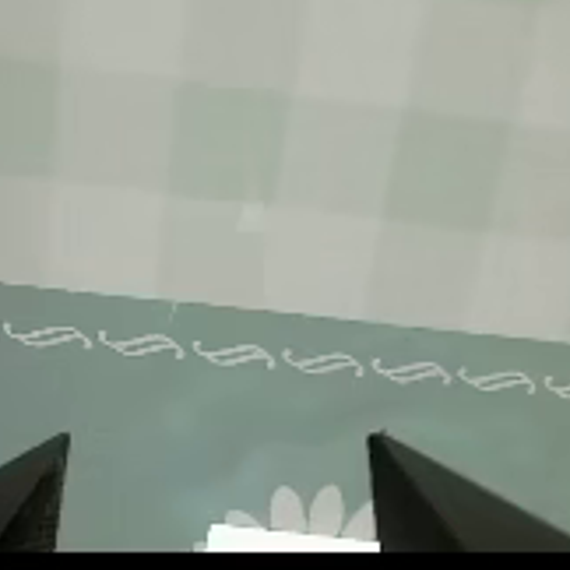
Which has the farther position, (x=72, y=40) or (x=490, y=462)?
(x=490, y=462)

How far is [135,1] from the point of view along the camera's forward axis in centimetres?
27.0

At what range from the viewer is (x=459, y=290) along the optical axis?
0.322 meters

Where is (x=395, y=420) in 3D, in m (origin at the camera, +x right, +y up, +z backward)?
(0.045, -0.056, -0.336)

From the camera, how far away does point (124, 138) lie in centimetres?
28.5

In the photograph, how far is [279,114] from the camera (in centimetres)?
29.0

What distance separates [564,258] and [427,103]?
84mm

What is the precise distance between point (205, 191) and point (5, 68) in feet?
0.267

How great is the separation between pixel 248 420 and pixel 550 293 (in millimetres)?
129

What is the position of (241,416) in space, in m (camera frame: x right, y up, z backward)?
(-0.018, -0.053, -0.324)

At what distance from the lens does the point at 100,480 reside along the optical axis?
0.324m

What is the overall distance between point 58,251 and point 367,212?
116 millimetres

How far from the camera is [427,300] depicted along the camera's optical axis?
1.055 feet

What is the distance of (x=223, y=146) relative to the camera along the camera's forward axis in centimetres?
29.1

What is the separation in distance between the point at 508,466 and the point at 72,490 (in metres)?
0.183

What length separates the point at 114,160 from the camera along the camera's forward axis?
28.7 centimetres

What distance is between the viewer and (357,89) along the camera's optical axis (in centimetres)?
29.1

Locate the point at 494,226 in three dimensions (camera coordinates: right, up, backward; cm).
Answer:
(7.9, 2.2, -31.6)

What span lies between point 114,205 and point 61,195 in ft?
0.063
